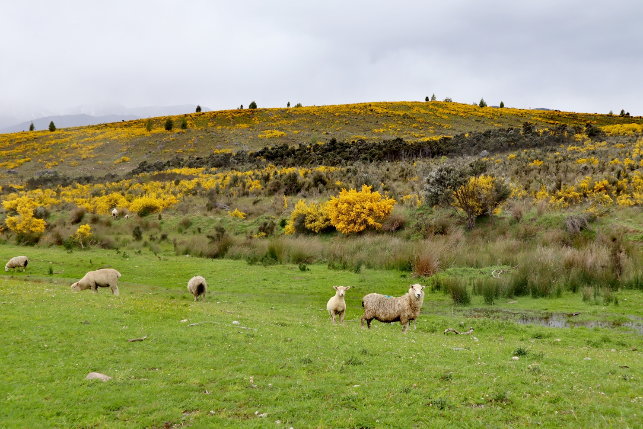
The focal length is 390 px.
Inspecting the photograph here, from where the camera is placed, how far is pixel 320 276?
56.6 feet

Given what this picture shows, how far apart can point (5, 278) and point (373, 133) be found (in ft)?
178

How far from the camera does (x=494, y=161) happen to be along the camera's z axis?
34.6 meters

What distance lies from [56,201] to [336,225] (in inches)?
1105

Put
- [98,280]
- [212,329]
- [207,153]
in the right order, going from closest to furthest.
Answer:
[212,329] < [98,280] < [207,153]

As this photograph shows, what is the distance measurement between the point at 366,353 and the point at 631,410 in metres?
3.77

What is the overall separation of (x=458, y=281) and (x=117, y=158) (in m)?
57.4

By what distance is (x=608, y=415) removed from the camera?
14.3 feet

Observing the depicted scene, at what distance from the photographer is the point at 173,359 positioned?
20.4 ft

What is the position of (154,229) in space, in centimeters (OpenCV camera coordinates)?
(-1194, 110, 2780)

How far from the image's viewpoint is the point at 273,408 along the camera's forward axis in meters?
4.70

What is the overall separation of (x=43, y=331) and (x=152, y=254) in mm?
15992

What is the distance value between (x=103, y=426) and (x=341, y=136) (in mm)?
59624

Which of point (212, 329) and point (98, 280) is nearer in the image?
point (212, 329)

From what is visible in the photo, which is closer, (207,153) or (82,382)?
(82,382)

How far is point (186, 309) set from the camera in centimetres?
1018

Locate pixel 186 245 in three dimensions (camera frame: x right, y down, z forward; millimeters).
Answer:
(-7993, 1835, 23031)

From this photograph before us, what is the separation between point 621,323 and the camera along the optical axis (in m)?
10.3

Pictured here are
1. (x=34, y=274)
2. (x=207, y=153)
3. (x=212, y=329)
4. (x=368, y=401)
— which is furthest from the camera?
(x=207, y=153)

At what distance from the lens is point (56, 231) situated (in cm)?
2581

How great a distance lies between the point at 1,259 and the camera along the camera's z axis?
63.1 feet

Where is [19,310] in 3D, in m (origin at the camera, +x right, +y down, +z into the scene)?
(-6.09, 1.94, 7.83)

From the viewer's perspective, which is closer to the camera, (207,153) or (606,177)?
(606,177)
